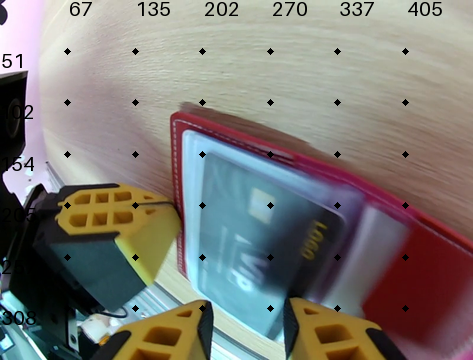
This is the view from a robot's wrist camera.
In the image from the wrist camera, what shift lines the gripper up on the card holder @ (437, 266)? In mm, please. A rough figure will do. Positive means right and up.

(60, 35)

